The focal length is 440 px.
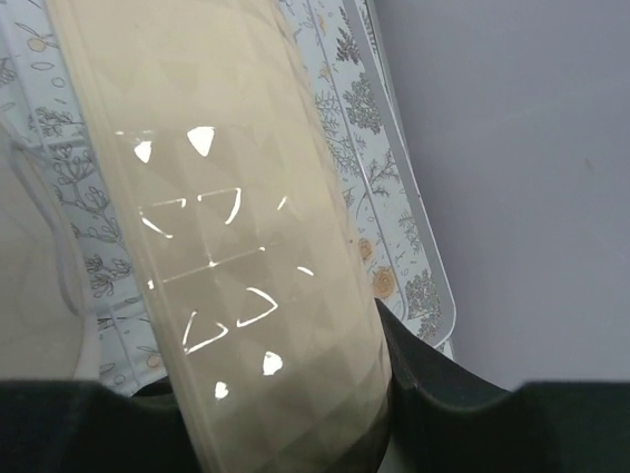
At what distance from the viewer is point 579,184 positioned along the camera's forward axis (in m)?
0.366

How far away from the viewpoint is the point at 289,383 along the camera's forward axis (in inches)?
2.91

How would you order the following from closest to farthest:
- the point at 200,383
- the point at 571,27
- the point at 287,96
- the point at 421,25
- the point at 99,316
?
the point at 200,383
the point at 287,96
the point at 99,316
the point at 571,27
the point at 421,25

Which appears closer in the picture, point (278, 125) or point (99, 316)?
point (278, 125)

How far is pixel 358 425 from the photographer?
82mm

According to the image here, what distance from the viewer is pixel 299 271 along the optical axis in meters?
0.080

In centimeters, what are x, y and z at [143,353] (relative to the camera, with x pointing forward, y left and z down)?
(27.8, 10.9, 7.4)

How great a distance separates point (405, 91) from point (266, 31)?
0.424 m

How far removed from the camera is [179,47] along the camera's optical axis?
0.240 ft

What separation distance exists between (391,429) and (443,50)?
428mm

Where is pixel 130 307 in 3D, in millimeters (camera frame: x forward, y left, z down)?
(277, 116, 45)

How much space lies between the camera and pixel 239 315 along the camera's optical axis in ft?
0.232

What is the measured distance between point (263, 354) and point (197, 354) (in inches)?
0.45

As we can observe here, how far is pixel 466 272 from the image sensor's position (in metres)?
0.470

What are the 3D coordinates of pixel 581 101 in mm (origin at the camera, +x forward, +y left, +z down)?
(353, -219, -111)

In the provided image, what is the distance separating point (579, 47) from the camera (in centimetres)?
34.7

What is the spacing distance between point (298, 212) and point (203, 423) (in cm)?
3.9

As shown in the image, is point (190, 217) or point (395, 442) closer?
point (190, 217)

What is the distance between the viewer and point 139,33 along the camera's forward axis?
70 millimetres

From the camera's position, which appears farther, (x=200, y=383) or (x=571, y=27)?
(x=571, y=27)

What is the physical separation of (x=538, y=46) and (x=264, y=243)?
0.391 m

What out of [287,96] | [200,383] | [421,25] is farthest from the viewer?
[421,25]

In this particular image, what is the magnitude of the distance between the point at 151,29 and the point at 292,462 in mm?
75
